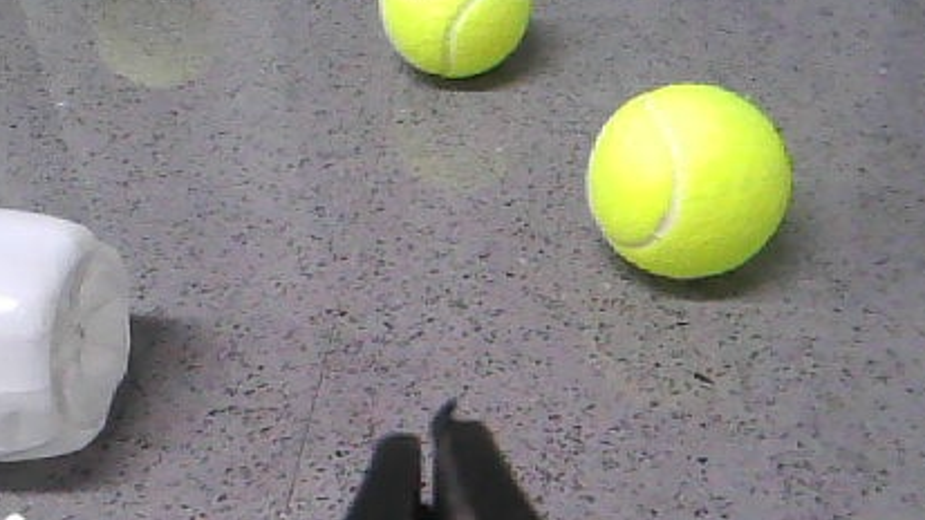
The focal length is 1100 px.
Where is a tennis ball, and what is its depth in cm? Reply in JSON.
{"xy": [686, 178], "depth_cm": 35.0}
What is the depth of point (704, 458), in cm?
32.4
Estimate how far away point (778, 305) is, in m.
0.37
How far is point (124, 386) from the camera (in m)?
0.36
